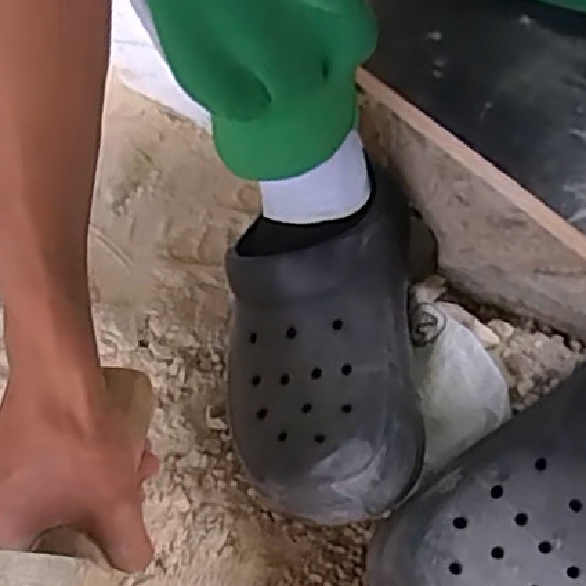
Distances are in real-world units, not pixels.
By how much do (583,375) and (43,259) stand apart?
0.985ft

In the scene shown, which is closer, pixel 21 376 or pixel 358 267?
pixel 21 376

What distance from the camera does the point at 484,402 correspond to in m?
0.502

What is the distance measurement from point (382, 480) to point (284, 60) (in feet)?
0.715

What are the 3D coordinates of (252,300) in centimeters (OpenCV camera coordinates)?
(-2.5, 0.7, 49.4)

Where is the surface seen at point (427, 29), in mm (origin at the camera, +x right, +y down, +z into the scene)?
(82, -155, 523)

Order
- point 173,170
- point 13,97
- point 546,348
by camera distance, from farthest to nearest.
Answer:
1. point 173,170
2. point 546,348
3. point 13,97

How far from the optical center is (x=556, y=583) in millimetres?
402

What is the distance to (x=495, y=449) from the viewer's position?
435mm

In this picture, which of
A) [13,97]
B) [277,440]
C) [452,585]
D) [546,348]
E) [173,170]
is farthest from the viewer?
[173,170]

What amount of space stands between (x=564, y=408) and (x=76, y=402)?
0.860ft

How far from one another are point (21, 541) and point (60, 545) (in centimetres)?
2.0

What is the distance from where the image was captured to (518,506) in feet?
1.343

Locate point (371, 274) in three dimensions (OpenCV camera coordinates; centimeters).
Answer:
(4.7, -0.9, 48.7)

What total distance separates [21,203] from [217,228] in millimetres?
250

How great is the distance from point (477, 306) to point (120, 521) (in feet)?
0.995

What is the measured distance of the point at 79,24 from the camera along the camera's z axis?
0.366 m

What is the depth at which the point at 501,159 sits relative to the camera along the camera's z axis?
1.530 feet

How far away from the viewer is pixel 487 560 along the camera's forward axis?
15.74 inches

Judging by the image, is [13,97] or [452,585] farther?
[452,585]

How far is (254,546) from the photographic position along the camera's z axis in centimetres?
47.2

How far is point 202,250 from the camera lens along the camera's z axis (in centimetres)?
57.7
